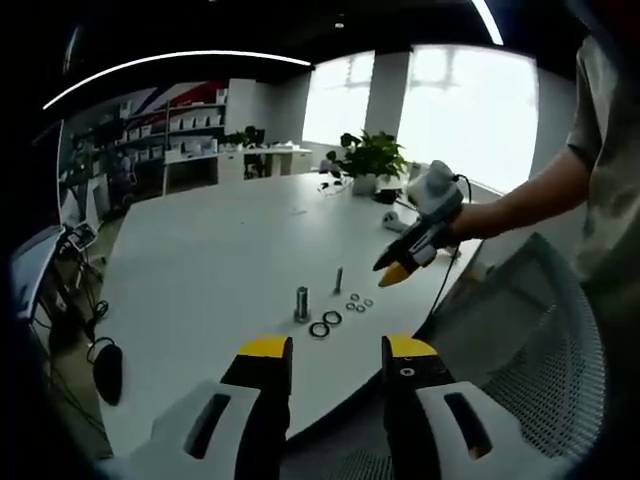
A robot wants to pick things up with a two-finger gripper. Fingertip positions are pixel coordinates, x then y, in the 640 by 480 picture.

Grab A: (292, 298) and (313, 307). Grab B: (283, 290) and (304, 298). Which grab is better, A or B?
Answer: A

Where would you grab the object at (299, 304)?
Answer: [[289, 312], [313, 294]]

